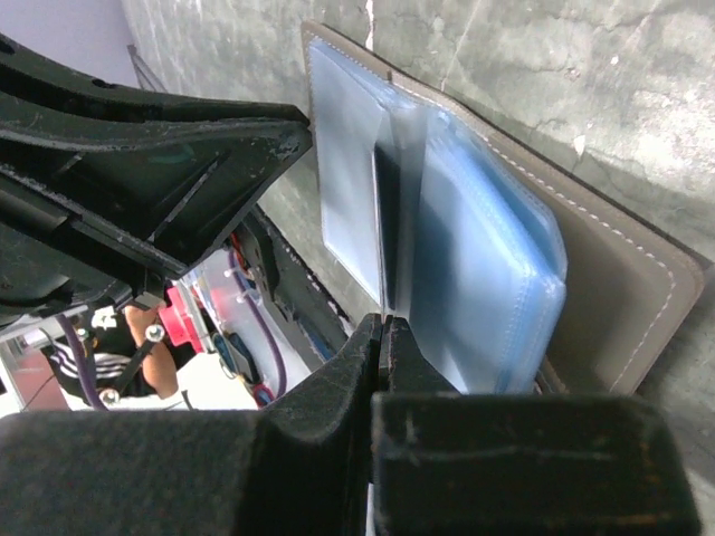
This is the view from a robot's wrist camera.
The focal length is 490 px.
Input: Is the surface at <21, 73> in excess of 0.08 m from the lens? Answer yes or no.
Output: yes
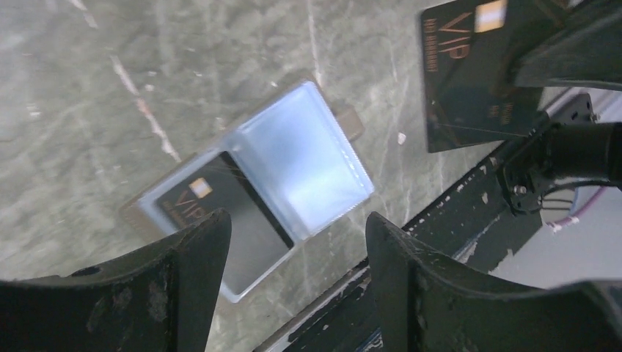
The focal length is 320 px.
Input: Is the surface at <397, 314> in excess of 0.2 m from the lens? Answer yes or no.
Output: no
